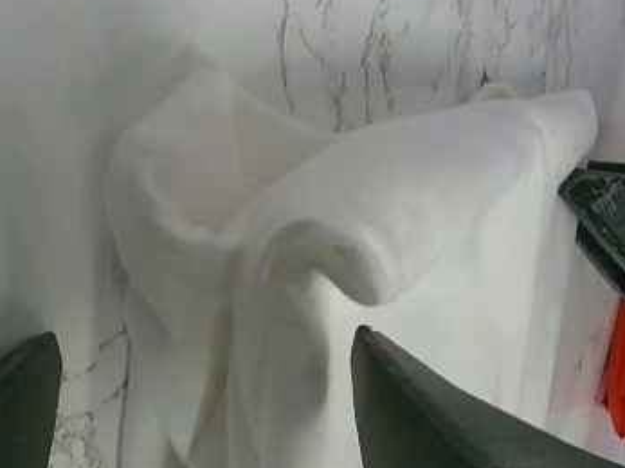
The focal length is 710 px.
Figure out the distance from the fingertips to the white cloth at (274, 236). Roughly is fine.
=> 3 cm.
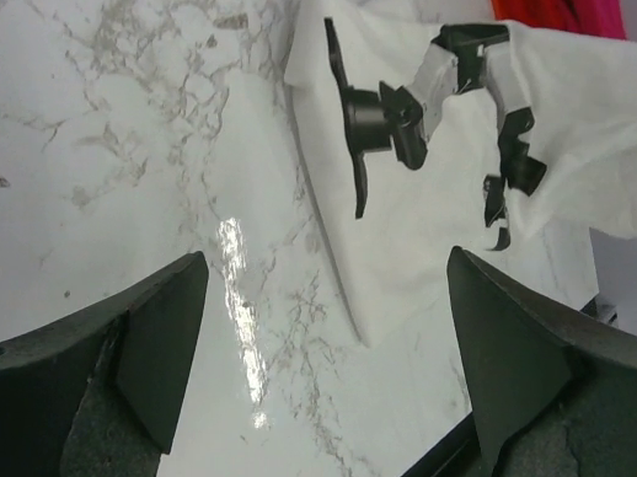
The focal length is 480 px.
Figure out the distance from the fingertips to the white cloth at (390, 253). Roughly is fine.
=> 18 cm.
